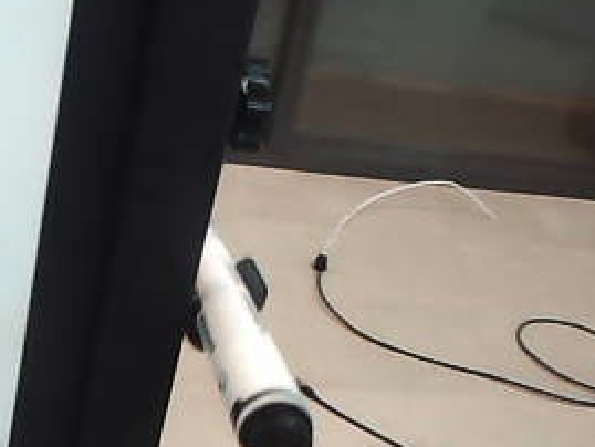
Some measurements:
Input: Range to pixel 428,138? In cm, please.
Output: 275.8cm
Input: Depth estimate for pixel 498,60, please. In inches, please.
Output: 106.1in
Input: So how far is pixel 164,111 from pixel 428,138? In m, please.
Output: 2.583m
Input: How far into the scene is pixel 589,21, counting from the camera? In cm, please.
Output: 268.9cm
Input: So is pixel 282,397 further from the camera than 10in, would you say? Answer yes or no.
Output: no
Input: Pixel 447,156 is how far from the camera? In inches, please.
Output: 109.6in
